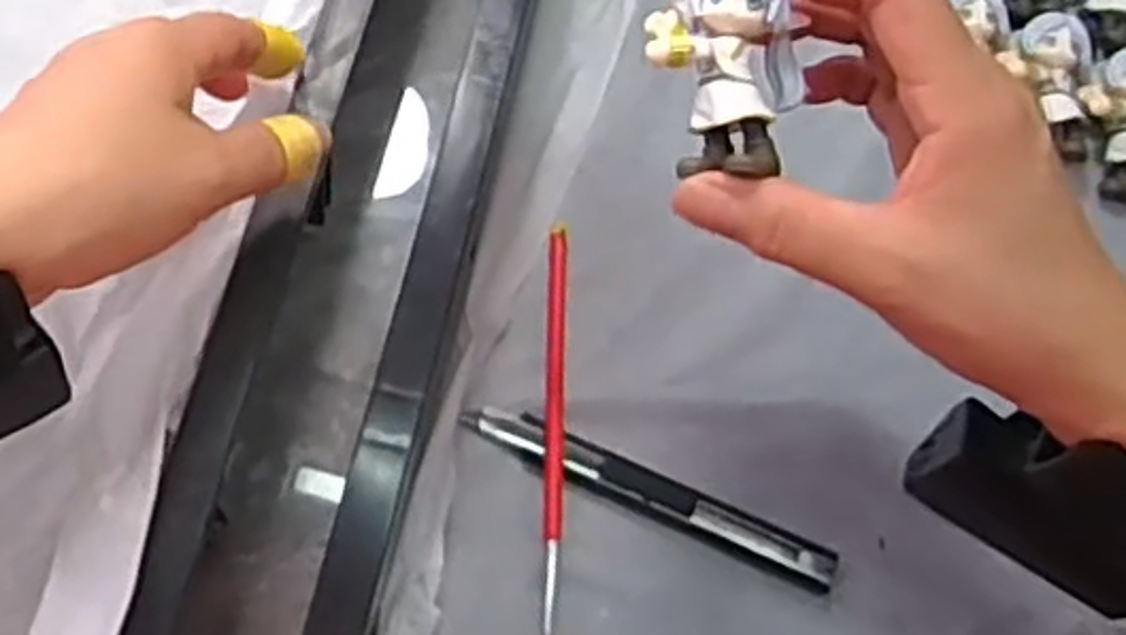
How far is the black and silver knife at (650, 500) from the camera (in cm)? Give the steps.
Edge pixels: (465, 411), (836, 576)
Physical span across the line of sight ≈ 14.8 cm
Apparent span = √((836 − 465)² + (576 − 411)²) = 406 px
Focal length ≈ 1190 px
Depth = focal length × physical span / apparent span = 1190 × 14.8 / 406 = 43.4 cm
